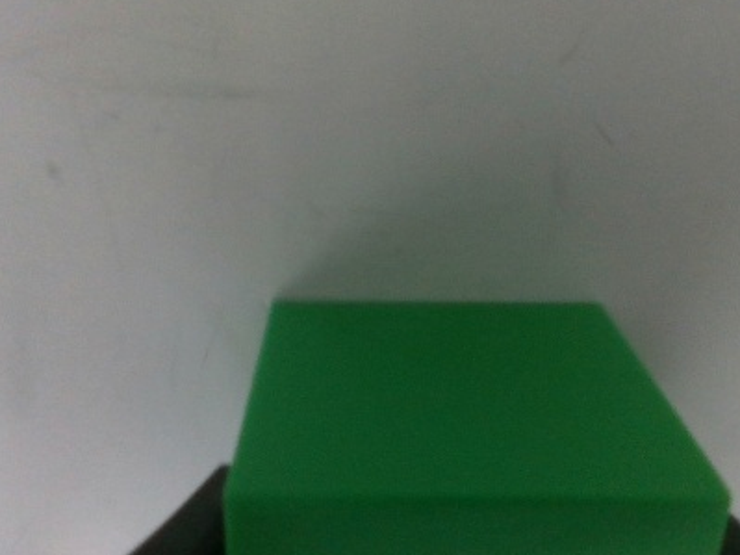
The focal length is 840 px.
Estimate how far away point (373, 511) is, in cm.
8.5
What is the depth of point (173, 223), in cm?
11.7
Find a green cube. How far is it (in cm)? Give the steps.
Location: (477, 496)
Edges: (230, 471), (714, 471)
Span in pixels = 714 − 230 = 484 px
True span ≈ 5.3 cm
Distance from the camera = focal length × true span ÷ span in pixels = 840 × 5.3 ÷ 484 = 9.2 cm
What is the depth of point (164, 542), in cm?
9.3
